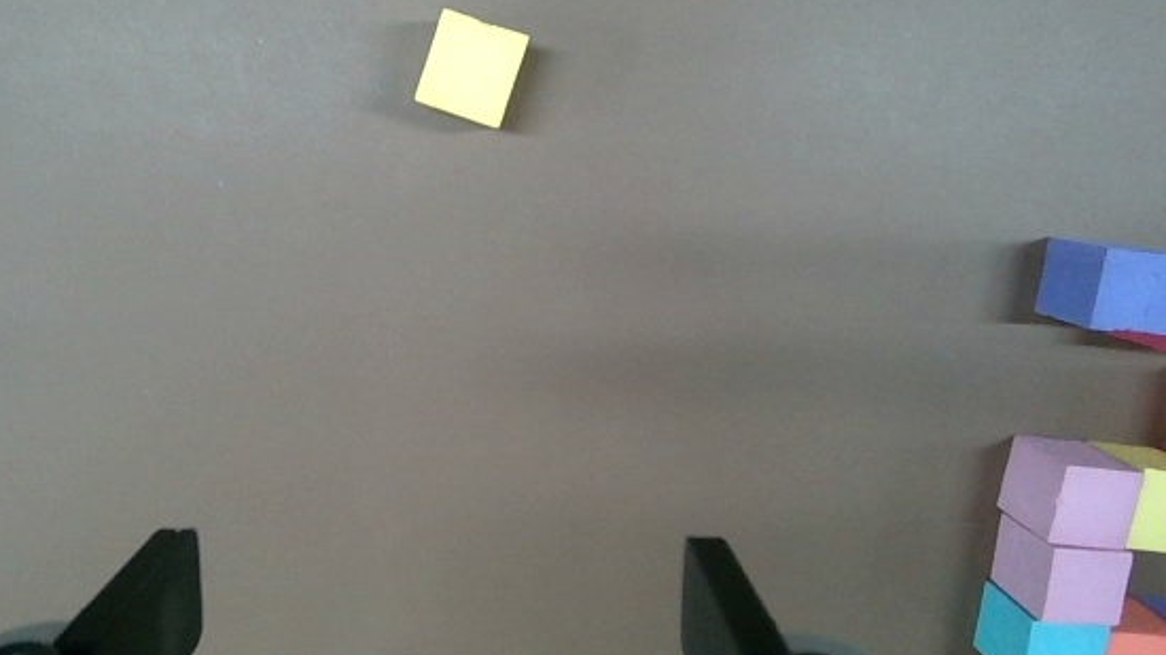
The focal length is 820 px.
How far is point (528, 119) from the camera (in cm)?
60.1
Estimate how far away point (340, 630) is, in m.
0.663
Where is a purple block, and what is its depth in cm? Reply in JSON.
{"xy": [1065, 488], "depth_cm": 59.5}
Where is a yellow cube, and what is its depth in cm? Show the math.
Position in the image: (475, 58)
Edges: (456, 116), (486, 23)
Size in the image = √((486 − 456)² + (116 − 23)²) = 98 px
True size ≈ 6.3 cm
Distance from the camera = focal length × true size ÷ size in the image = 820 × 6.3 ÷ 98 = 52.7 cm
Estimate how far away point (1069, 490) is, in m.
0.595
